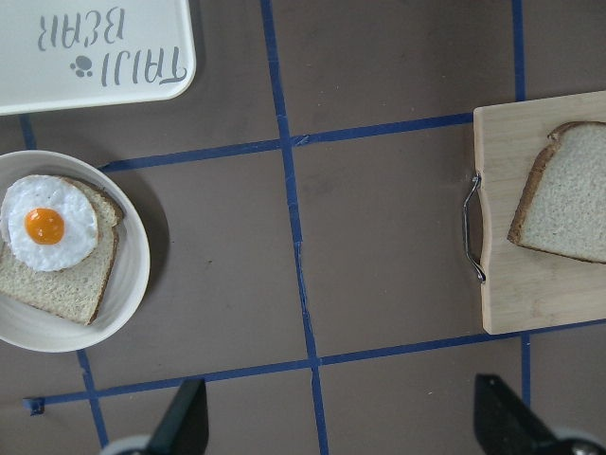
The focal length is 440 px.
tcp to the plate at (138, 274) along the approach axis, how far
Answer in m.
0.274 metres

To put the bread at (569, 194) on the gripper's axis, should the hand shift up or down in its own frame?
up

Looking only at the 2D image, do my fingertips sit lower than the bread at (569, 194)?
yes

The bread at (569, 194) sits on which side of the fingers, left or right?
right

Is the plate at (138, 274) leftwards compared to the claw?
yes

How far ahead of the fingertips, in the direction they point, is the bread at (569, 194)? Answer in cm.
27.9 centimetres

